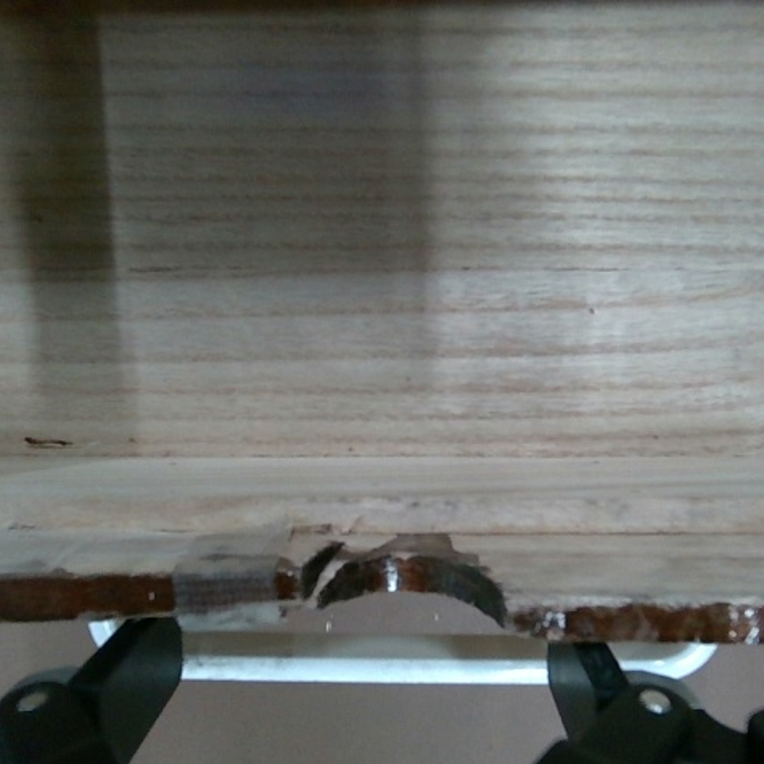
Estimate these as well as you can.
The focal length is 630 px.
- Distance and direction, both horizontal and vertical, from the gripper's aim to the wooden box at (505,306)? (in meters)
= right: 0.041, then up: 0.086
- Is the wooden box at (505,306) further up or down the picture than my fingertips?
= up
